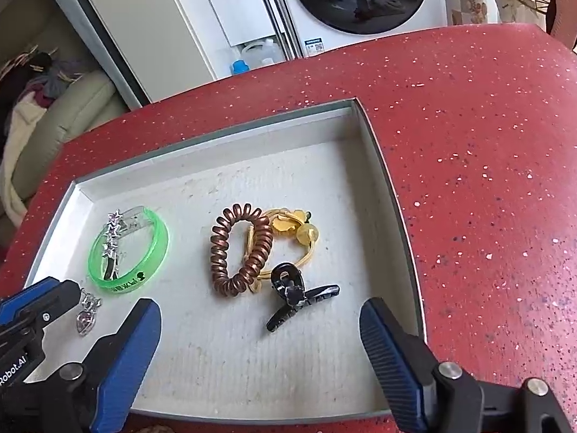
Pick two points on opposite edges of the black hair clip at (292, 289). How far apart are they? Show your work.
Actual span ≈ 2.6 cm
Edge pixels: (278, 264), (302, 307)
Apparent span = sqrt((302 - 278)^2 + (307 - 264)^2) = 49 px
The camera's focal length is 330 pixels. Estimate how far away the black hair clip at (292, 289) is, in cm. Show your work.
Distance = focal length * actual span / apparent span = 330 * 2.6 / 49 = 17.5 cm
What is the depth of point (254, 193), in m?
0.252
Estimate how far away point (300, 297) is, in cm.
17.0
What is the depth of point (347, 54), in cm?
35.2
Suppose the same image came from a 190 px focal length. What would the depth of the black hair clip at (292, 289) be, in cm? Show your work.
Distance = focal length * actual span / apparent span = 190 * 2.6 / 49 = 10.1 cm
